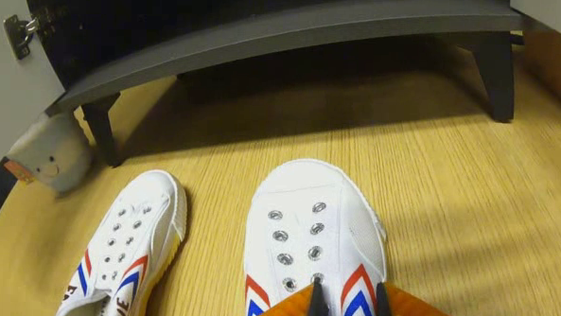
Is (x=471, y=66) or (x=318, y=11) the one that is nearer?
(x=318, y=11)

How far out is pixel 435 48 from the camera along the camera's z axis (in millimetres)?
373

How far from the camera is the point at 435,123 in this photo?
259 mm

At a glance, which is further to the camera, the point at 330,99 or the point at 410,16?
the point at 330,99

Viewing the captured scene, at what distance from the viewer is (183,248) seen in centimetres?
23.6

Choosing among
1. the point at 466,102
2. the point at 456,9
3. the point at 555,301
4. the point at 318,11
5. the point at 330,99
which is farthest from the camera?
the point at 330,99

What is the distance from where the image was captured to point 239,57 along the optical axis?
0.20 metres

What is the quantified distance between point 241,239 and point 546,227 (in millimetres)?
232

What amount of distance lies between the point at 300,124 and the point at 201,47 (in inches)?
5.73

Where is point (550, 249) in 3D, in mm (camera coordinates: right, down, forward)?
(178, 76, 133)

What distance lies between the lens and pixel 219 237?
0.769ft

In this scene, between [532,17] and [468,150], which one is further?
[468,150]

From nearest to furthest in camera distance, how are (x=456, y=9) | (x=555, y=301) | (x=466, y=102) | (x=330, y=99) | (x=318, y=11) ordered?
(x=555, y=301)
(x=456, y=9)
(x=318, y=11)
(x=466, y=102)
(x=330, y=99)

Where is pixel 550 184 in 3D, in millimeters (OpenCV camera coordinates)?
(212, 27, 167)

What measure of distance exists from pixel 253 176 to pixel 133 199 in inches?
4.59

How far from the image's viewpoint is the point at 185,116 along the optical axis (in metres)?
0.41

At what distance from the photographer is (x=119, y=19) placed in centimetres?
36.4

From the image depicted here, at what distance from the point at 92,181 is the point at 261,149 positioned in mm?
265

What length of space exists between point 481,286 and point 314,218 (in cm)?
11.8

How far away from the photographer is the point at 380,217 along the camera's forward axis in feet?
0.68

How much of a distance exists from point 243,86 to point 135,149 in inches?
7.30

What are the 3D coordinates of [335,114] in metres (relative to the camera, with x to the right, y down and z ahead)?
(0.058, -0.052, 0.312)

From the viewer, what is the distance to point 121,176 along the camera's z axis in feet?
1.15
